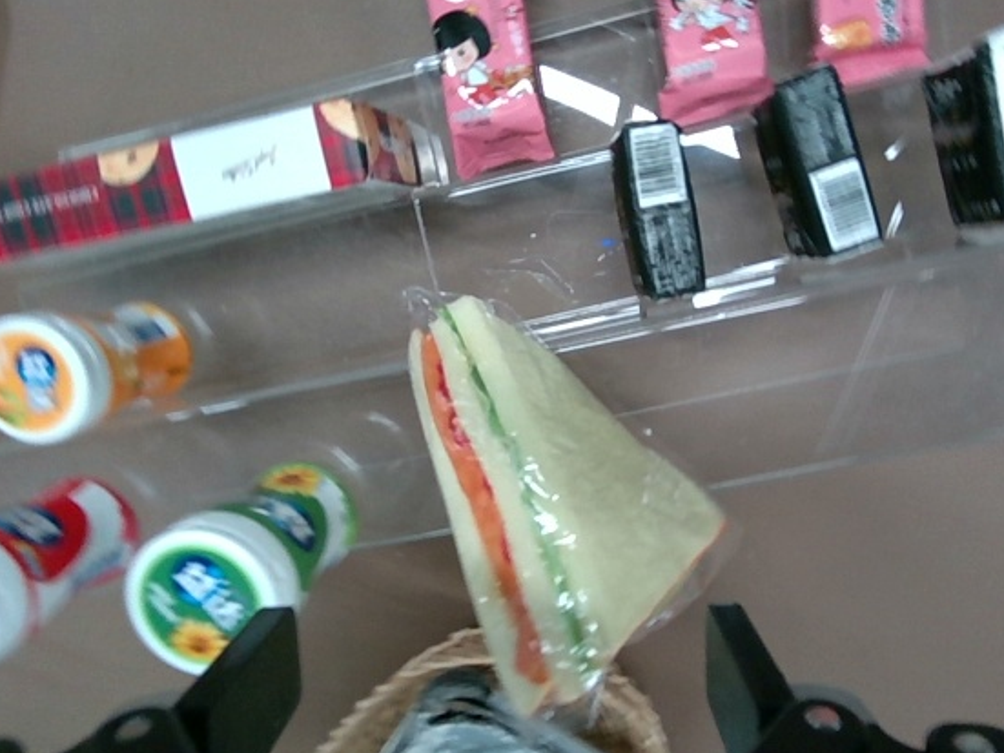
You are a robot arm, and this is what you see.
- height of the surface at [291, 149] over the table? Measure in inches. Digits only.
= 4.4
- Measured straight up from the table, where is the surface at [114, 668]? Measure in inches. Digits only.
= 0.0
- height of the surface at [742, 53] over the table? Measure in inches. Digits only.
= 2.7
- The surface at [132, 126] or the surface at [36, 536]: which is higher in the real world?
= surface at [36, 536]
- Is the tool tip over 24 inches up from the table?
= No.
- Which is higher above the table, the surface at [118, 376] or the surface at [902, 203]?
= surface at [118, 376]
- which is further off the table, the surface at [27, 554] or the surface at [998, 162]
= surface at [27, 554]
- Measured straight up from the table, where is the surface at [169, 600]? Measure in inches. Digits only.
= 9.3
